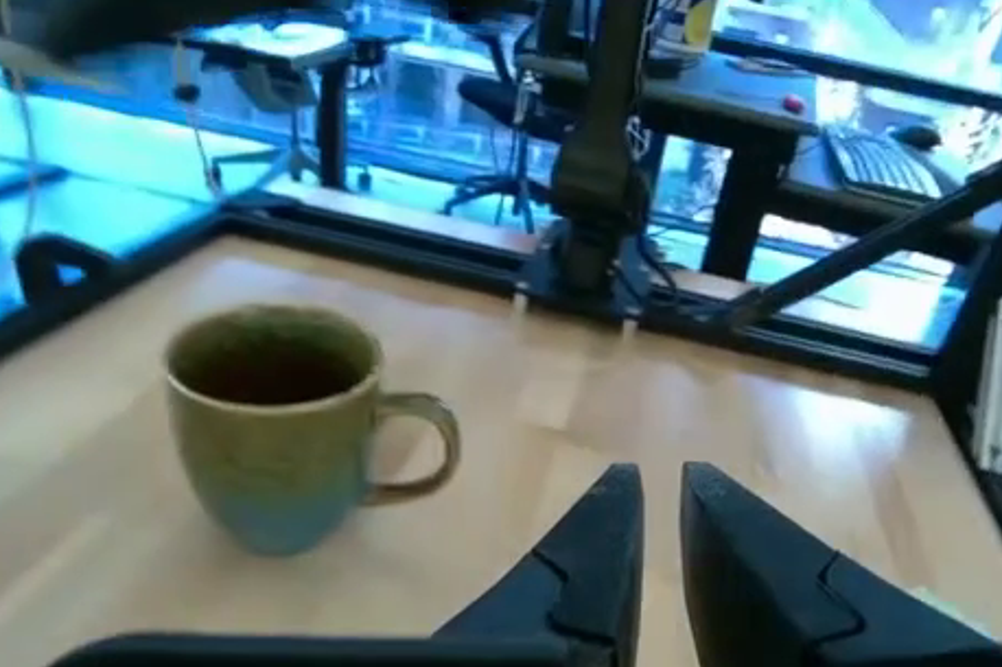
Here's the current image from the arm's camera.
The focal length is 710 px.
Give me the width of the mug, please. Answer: ~10.2cm.
